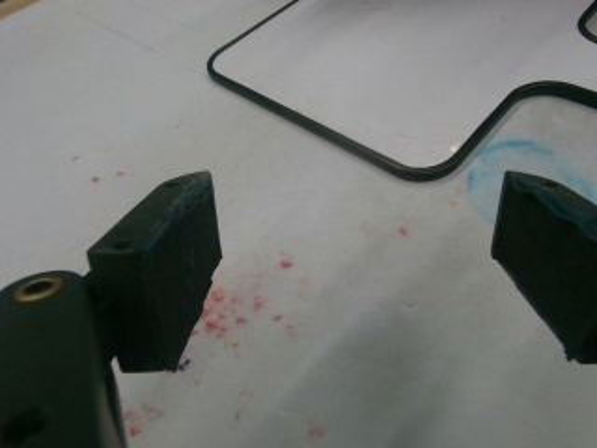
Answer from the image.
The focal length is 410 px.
Is the surface at (450, 208) less than 23 cm from the camera? Reply YES or NO.
Answer: YES.
For this image, is the surface at (299, 419) less than 20 cm away from the camera? Reply YES or NO.
Answer: YES.
how far away is the surface at (527, 420) from the camera in this shot
Tell me briefly.
Answer: 10.7 cm, roughly.
the depth at the surface at (497, 111)? Tell me briefly.
Answer: 17.2 cm or so.
Could you estimate how far the surface at (278, 124) is from the camera? Tell me briefly.
Answer: 20.0 cm.
Find the distance between the surface at (232, 155) and the camera. Answer in a sentence.
Answer: I'd estimate 19.4 cm.
Depth reading at the surface at (83, 28)? Tell me briefly.
Answer: Approximately 30.3 cm.
